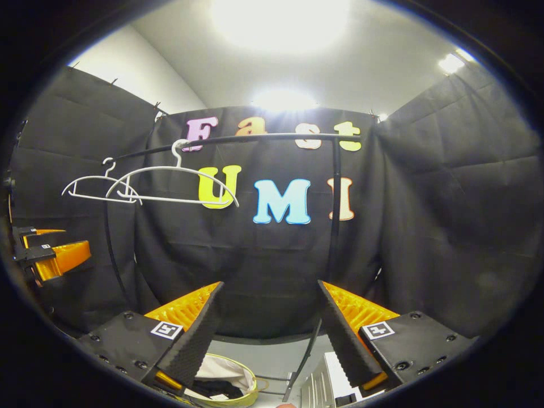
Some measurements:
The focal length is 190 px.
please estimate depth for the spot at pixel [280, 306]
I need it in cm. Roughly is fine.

96cm

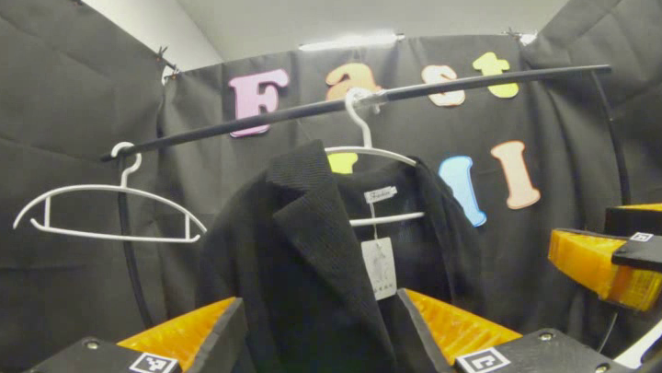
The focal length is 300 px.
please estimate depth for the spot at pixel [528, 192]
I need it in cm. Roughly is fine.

86cm

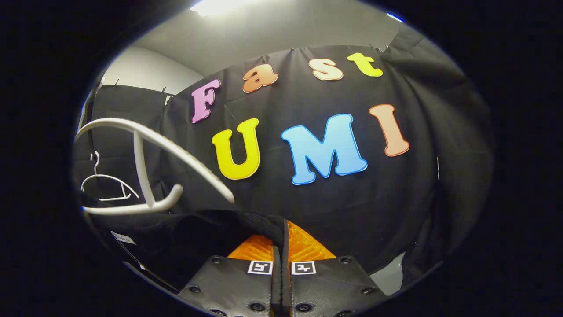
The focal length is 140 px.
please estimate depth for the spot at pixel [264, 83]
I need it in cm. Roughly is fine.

69cm

